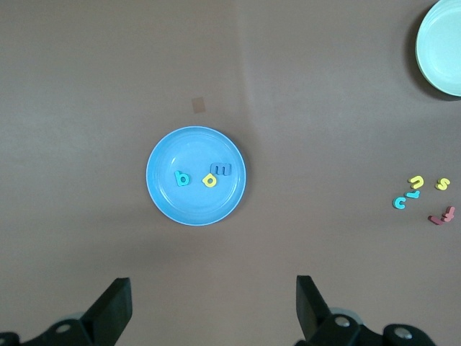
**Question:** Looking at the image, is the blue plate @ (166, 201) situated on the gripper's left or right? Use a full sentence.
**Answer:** The blue plate @ (166, 201) is positioned to the gripper's left.

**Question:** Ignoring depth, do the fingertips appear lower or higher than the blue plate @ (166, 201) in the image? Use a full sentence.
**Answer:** In the image, the fingertips appear lower than the blue plate @ (166, 201).

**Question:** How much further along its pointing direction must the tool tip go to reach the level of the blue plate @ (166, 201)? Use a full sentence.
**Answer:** The remaining forward travel before the fingers are even with the blue plate @ (166, 201) is 0.405 m.

